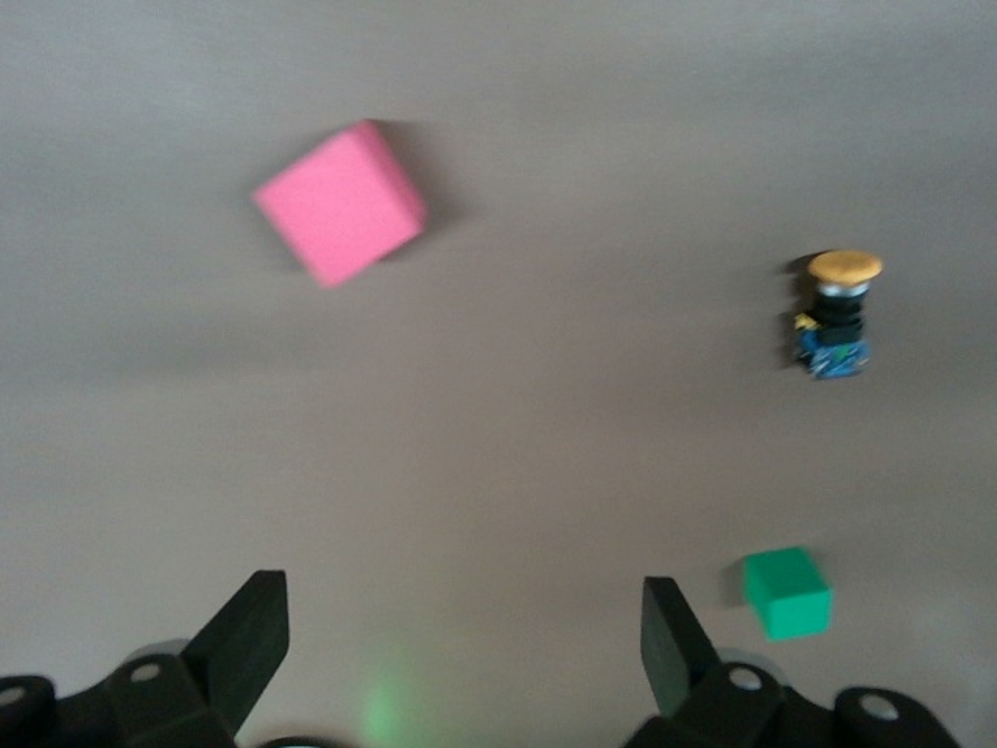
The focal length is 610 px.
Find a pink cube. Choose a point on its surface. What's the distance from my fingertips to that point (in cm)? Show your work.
Where the fingertips would meet: at (465, 609), depth ≈ 16.4 cm
Pink cube: at (345, 206), depth ≈ 30.2 cm
Ahead = object depth - fingertip depth = 30.2 - 16.4 = 13.8 cm
Right of the fingertips ≈ -6.9 cm
Down from the fingertips ≈ -14.9 cm
Distance = √(ahead² + right² + down²) = √(13.8² + (-6.9)² + (-14.9)²) = 21.4 cm
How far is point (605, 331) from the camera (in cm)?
40.7
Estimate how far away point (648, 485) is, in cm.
47.1
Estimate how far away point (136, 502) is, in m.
0.45
